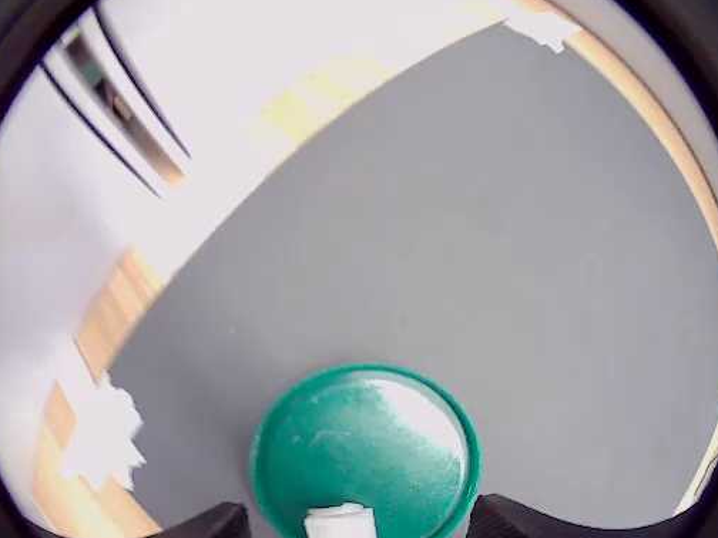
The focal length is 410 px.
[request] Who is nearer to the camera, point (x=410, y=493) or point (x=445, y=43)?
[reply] Point (x=410, y=493).
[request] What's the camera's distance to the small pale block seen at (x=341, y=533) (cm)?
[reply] 11.4 centimetres.
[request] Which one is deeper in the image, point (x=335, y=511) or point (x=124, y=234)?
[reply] Point (x=124, y=234).
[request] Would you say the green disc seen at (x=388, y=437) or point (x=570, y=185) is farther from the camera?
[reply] Point (x=570, y=185).
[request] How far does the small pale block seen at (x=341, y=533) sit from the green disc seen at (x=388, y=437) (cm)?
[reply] 4.2 centimetres.
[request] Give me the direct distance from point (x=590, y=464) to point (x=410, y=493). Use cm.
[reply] 8.9 centimetres.
